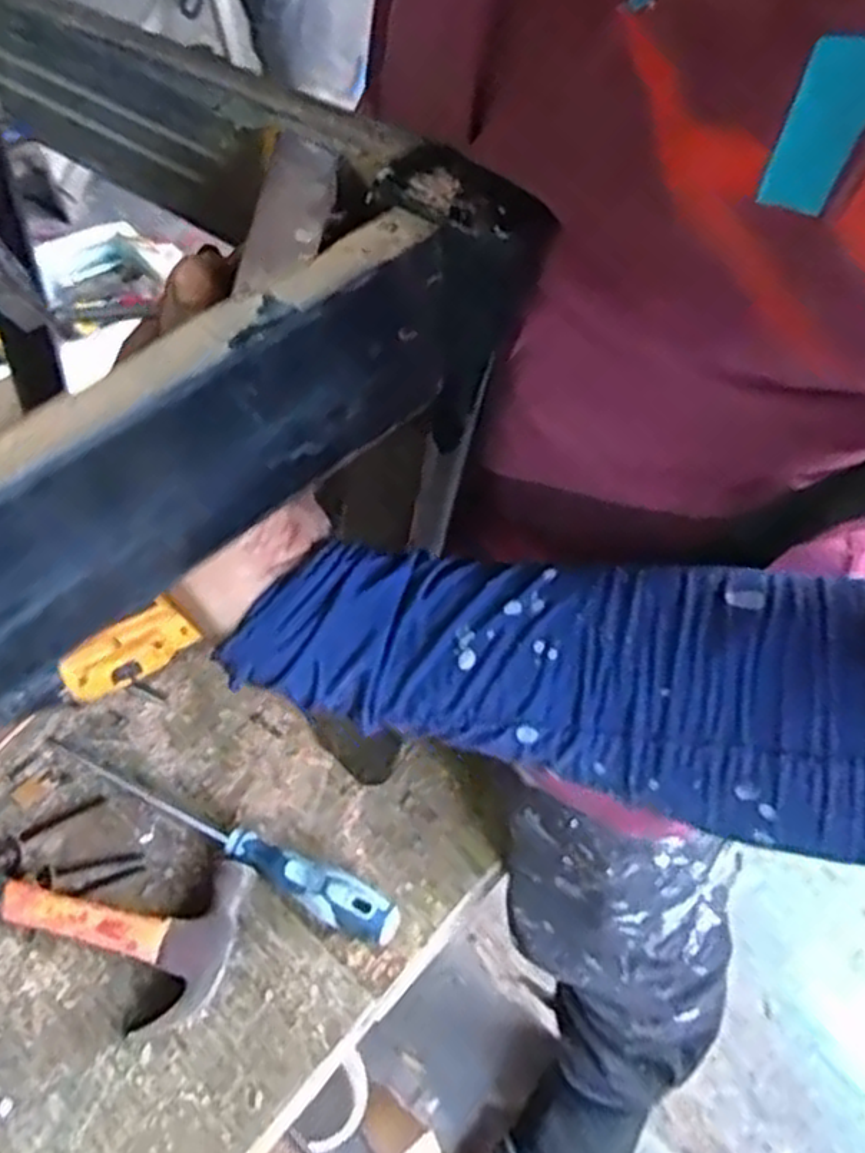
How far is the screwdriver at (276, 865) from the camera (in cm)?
59.1
